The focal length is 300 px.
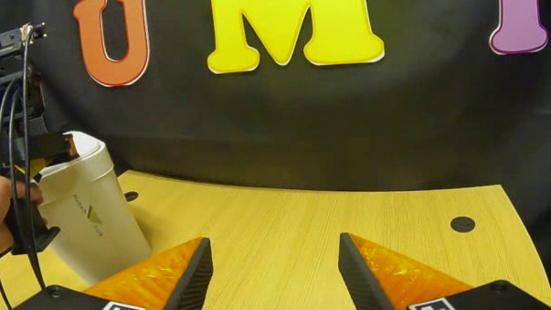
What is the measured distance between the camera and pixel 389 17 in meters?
0.441

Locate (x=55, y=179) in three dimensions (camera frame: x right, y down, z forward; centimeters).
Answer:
(-32.2, 5.8, 34.1)

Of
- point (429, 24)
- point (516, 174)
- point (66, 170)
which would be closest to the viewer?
point (66, 170)

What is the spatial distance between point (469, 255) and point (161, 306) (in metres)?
0.552

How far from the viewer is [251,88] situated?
1.952 ft

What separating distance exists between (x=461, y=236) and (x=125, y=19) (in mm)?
958

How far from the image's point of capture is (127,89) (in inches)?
27.36

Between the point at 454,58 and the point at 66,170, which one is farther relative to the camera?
the point at 454,58

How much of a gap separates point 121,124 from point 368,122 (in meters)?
0.670

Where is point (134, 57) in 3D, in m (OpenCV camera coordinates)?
(-0.361, -0.268, 0.641)

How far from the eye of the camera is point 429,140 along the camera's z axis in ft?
1.834

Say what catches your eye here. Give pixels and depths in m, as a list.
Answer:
- white bin (92, 215): 0.411 m

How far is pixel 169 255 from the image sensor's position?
134 mm

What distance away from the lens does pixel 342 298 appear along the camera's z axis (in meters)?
0.426

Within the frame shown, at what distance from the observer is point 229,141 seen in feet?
2.253

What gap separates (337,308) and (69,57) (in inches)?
40.18

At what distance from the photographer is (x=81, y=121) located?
82.7 cm

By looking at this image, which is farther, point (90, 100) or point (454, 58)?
point (90, 100)
